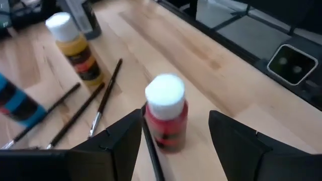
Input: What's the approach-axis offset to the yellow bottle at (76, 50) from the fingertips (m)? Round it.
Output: 0.11 m.
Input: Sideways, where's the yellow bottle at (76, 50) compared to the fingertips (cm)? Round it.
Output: Left: 12 cm.
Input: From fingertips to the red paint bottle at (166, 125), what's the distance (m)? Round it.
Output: 0.02 m.
